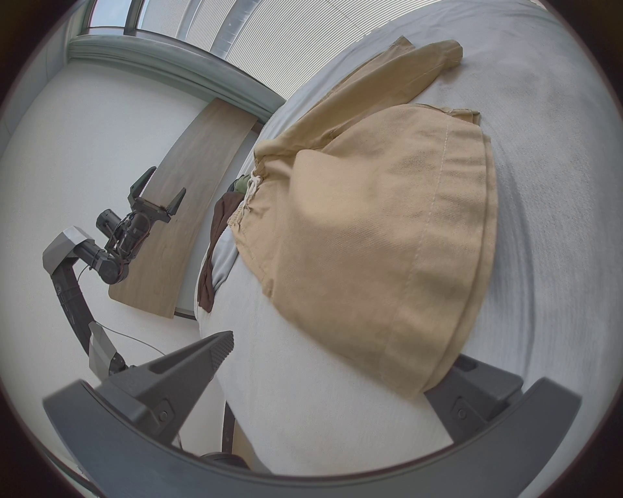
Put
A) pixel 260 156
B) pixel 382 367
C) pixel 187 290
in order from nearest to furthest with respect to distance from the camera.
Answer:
pixel 382 367
pixel 260 156
pixel 187 290

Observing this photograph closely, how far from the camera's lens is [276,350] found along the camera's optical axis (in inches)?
6.61

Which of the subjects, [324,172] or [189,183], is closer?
[324,172]

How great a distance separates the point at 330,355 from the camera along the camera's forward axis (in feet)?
0.384

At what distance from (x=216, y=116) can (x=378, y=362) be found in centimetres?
150.8

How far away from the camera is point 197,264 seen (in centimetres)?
84.5

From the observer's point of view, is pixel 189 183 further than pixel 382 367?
Yes

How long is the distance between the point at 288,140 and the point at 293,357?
11.52 inches

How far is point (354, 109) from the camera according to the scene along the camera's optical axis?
163 mm

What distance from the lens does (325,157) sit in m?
0.161

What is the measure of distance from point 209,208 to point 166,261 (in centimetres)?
39.0

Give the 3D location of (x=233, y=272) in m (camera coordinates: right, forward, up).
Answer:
(-0.187, 0.385, -0.055)

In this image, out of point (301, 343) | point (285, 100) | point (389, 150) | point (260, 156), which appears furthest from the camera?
point (285, 100)

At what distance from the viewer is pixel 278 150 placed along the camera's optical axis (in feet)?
0.880

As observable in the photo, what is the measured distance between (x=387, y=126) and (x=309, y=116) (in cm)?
13.0

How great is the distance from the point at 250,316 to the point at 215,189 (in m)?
0.958

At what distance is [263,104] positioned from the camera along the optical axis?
0.960 metres

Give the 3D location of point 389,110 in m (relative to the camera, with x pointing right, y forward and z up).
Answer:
(0.074, 0.120, 0.130)

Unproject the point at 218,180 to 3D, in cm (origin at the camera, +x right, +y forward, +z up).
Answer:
(-57.7, 92.6, 43.7)

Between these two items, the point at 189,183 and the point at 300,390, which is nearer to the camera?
the point at 300,390

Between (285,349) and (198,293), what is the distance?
499 millimetres

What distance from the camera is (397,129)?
0.114m

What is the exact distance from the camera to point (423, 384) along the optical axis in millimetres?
61
